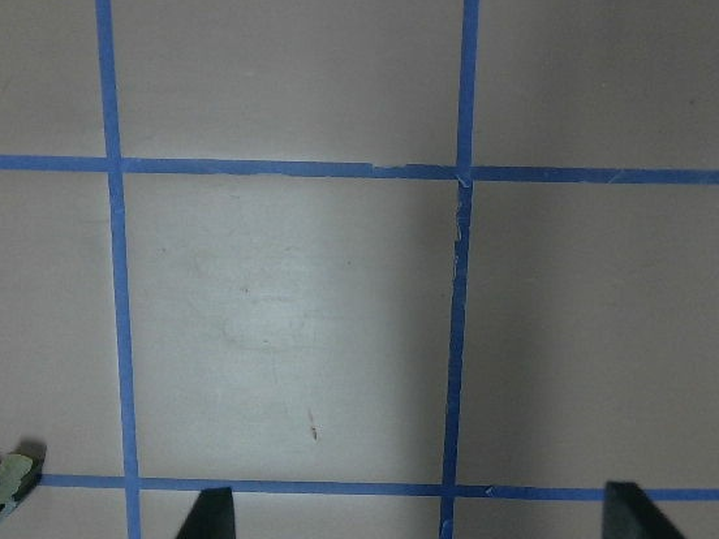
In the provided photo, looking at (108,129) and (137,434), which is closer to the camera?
(108,129)

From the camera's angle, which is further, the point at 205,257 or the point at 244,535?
the point at 244,535

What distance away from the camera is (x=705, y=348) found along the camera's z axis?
0.433m

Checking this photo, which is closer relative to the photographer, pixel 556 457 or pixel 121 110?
pixel 121 110

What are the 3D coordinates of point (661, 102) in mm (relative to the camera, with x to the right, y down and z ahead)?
(202, -112, 403)

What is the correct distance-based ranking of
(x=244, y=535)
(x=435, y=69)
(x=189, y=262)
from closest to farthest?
(x=435, y=69) → (x=189, y=262) → (x=244, y=535)

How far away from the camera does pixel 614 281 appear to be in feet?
1.396

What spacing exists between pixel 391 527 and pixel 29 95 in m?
0.404

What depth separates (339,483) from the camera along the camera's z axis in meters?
0.457

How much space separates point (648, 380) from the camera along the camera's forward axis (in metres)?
0.438

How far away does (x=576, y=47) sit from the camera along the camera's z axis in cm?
39.8

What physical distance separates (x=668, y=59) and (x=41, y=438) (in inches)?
20.46

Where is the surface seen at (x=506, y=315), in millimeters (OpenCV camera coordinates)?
(105, 33, 431)

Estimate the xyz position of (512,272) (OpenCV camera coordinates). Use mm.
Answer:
(108, 2, 426)

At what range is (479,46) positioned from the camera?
1.308 ft

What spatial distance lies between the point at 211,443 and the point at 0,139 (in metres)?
0.259

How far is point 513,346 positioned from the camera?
0.435 meters

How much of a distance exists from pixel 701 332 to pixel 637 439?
92mm

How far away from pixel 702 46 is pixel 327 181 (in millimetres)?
264

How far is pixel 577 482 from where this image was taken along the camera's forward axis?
45.4 cm

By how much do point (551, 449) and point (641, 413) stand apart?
7.1 centimetres

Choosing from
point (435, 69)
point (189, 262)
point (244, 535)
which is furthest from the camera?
point (244, 535)

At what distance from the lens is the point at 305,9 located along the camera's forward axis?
1.301ft
